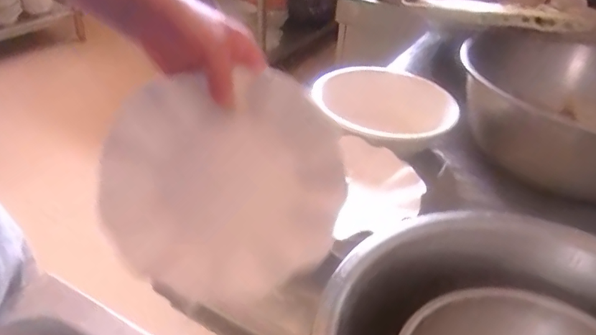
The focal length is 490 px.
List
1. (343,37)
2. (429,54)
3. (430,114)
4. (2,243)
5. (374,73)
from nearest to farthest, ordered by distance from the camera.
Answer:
(2,243)
(430,114)
(374,73)
(429,54)
(343,37)

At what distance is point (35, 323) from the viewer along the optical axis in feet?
1.564

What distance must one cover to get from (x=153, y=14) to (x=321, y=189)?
0.702 feet

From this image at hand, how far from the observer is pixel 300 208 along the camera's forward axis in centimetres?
42.3

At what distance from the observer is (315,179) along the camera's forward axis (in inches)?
16.85

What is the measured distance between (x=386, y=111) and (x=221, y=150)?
445mm

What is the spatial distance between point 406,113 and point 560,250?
377 mm

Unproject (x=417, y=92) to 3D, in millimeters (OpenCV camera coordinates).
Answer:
(198, -124, 804)

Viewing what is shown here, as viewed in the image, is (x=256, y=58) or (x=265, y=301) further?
(x=265, y=301)

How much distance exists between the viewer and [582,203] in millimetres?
690

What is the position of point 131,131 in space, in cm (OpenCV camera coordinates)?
(-15.4, -3.4, 45.0)

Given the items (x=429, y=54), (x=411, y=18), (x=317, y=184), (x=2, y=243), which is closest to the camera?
(x=317, y=184)

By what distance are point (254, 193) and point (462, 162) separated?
0.447m

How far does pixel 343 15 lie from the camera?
1367 millimetres

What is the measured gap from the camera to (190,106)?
17.79 inches

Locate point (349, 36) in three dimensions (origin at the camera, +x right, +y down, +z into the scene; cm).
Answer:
(14.9, -37.5, 139.2)

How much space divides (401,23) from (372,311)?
0.966 meters

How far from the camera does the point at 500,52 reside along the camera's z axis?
86.9 centimetres

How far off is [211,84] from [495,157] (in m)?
0.529

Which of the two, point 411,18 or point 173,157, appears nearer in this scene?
point 173,157

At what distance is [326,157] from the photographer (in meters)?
0.428

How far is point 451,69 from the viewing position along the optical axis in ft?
3.196
